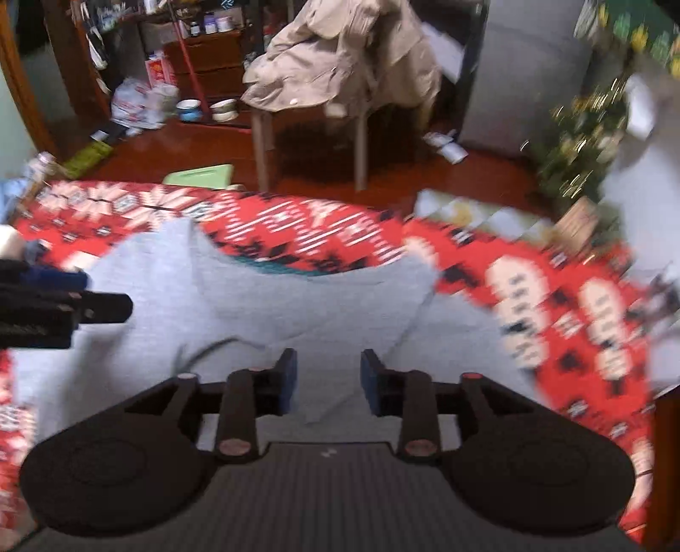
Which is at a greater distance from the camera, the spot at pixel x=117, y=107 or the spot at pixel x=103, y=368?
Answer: The spot at pixel x=117, y=107.
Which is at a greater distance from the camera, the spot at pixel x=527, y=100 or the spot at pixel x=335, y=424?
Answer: The spot at pixel x=527, y=100.
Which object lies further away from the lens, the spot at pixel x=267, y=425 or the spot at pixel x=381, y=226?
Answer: The spot at pixel x=381, y=226.
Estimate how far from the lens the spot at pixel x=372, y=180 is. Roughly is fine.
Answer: Approximately 114 cm.
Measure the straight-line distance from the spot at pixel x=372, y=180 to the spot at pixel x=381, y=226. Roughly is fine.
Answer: Approximately 88 cm.
